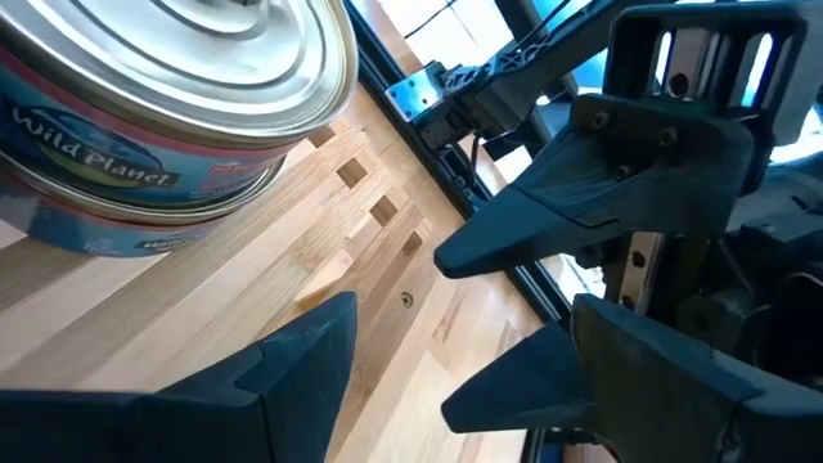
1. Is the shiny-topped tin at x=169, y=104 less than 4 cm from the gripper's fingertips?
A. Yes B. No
B. No
